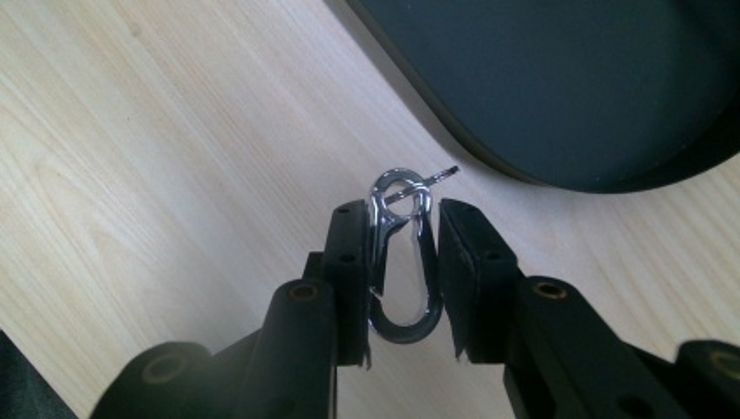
At what distance from the camera does point [487, 280] appear? around 0.076 m
If I'm looking through this camera, how far away is point [109, 257]? around 0.186 m
Say how far point [79, 269] is from point [109, 257]. around 0.017 m
